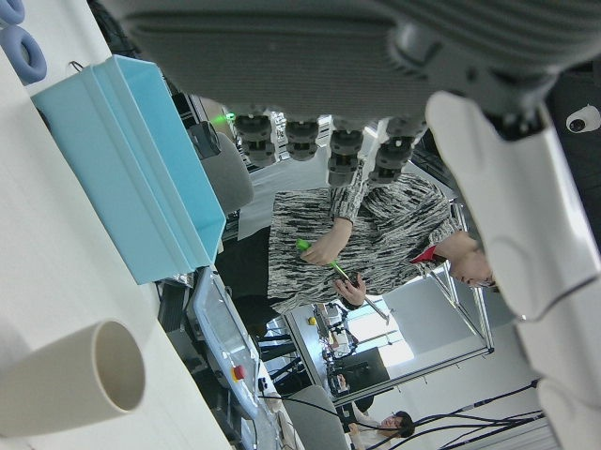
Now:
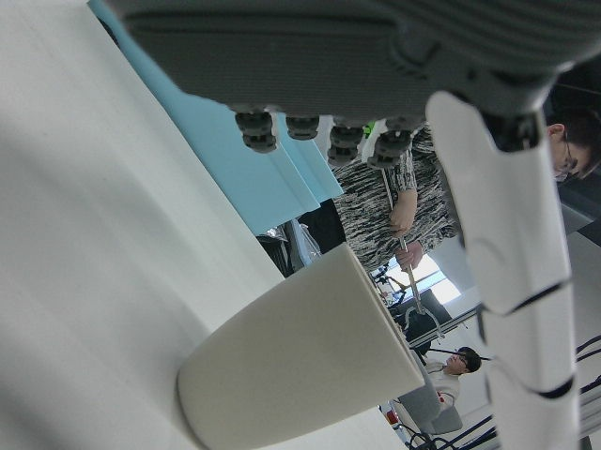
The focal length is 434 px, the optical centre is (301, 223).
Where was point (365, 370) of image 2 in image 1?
[78, 395]
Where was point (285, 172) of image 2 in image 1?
[167, 240]
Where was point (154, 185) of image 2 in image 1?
[34, 245]
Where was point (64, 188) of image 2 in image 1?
out of view
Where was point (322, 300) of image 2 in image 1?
[67, 350]
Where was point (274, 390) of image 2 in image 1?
[30, 398]
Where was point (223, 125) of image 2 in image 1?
[124, 198]
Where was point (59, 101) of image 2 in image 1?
out of view
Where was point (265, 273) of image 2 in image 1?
[133, 316]
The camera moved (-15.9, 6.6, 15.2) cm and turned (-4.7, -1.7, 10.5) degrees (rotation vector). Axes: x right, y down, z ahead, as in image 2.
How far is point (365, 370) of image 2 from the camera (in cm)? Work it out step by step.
In image 1: (78, 395)
Lens distortion: small
Without the rotation = (78, 395) rotated by (4.7, 1.7, -10.5) degrees = (131, 388)
Shift in x = 131 − 365 = -234 px
Pixels from centre = 131 − 301 = -170 px
Depth = (focal length × move right − pixels from centre × move ahead) ÷ shift = (434 × (-15.9) − (-170) × 15.2) ÷ (-234) = (-6900.6 − (-2584)) ÷ (-234) = -4316.6 ÷ (-234) = 18.4 cm
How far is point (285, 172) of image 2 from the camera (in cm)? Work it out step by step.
In image 1: (167, 240)
Lens distortion: small
Without the rotation = (167, 240) rotated by (4.7, 1.7, -10.5) degrees = (183, 227)
Shift in x = 183 − 285 = -102 px
Pixels from centre = 183 − 301 = -118 px
Depth = (focal length × move right − pixels from centre × move ahead) ÷ shift = (434 × (-15.9) − (-118) × 15.2) ÷ (-102) = (-6900.6 − (-1793.6)) ÷ (-102) = -5107 ÷ (-102) = 50.1 cm
